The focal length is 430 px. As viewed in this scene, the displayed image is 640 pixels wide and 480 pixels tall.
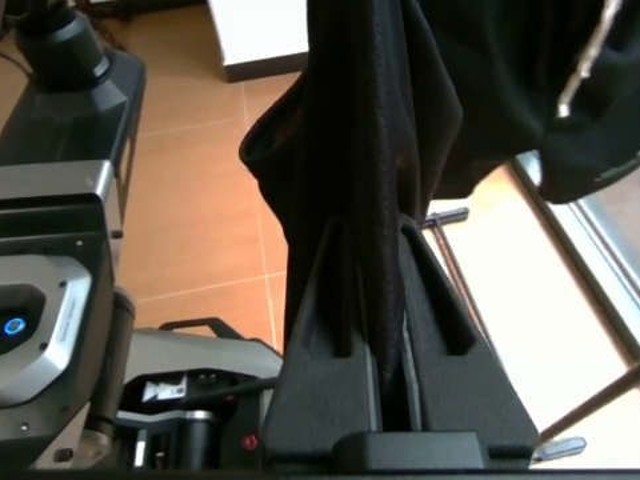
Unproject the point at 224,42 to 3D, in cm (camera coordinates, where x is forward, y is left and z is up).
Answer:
(193.7, 42.2, 88.5)

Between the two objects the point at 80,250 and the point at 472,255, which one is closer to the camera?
the point at 80,250

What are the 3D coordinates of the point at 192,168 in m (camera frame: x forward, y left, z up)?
(1.657, 0.479, 0.271)

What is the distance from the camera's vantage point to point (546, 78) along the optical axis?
1.765 feet

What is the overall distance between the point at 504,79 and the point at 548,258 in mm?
891

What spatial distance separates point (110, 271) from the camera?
0.459 metres

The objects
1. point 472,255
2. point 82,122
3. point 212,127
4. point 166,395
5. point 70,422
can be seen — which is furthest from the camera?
point 212,127

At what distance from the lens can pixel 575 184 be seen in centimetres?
63.0

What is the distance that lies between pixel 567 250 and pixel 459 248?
320mm

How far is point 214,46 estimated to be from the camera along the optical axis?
2.139 metres

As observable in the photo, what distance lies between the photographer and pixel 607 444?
0.974 meters

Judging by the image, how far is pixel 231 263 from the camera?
1393 mm

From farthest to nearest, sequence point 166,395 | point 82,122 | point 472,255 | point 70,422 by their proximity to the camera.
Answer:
point 472,255 > point 166,395 > point 82,122 > point 70,422

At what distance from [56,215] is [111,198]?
5.5 cm

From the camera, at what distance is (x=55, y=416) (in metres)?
0.355

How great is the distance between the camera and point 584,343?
1.107 metres

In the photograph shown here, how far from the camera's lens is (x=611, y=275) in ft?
3.926

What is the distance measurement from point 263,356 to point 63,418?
64.4 centimetres

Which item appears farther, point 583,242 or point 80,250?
point 583,242

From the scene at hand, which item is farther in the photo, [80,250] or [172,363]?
[172,363]

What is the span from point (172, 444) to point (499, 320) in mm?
868

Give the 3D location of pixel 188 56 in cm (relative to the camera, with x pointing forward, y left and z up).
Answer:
(210.3, 63.0, 88.6)

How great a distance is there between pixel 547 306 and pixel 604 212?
15.20 inches
